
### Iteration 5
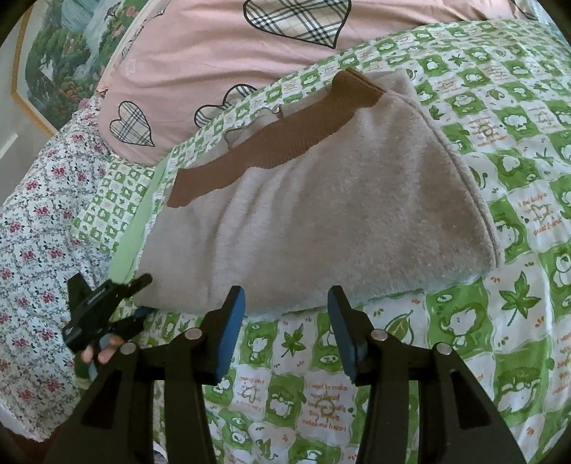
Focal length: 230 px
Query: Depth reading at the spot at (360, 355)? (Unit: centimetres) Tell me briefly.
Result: I'd estimate 6.9 cm.
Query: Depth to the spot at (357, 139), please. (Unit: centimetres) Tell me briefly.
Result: 19.3 cm from the camera.
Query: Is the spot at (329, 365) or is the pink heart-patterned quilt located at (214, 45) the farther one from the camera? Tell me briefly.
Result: The pink heart-patterned quilt located at (214, 45) is farther.
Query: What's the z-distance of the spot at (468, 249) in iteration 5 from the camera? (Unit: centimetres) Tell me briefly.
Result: I'd say 10.1 cm.
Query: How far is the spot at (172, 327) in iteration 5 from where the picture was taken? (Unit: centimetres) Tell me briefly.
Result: 26.0 cm.

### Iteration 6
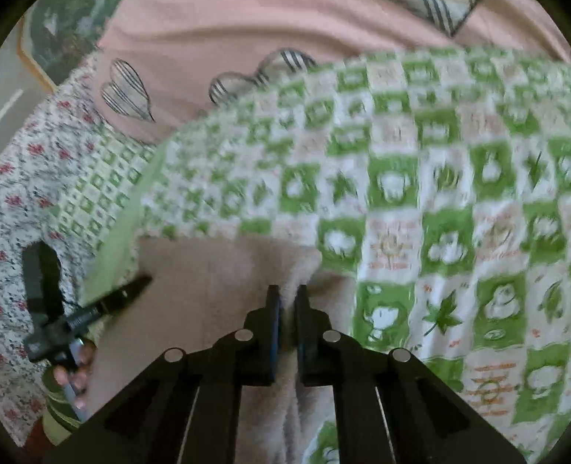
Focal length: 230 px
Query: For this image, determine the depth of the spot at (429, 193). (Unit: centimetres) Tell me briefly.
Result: 13.8 cm from the camera.
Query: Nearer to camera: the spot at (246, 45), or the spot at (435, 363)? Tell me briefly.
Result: The spot at (435, 363) is closest.
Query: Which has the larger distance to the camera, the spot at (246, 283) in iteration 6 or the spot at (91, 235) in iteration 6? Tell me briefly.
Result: Looks like the spot at (91, 235) in iteration 6.
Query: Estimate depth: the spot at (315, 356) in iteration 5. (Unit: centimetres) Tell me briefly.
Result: It's roughly 14.4 cm from the lens.
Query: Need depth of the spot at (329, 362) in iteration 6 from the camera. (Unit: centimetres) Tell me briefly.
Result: I'd estimate 7.0 cm.
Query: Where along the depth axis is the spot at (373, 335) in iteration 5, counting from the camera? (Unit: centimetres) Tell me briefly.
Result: Roughly 7.4 cm from the viewpoint.
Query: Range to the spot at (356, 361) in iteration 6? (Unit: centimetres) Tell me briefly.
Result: It's roughly 6.4 cm from the lens.
